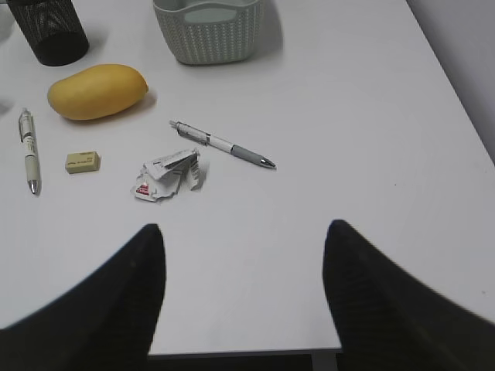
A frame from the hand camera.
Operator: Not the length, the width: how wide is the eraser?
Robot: about 2.3 cm
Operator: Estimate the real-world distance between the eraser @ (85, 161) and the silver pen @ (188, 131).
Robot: about 12.0 cm
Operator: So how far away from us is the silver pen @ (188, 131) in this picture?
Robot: about 45.4 cm
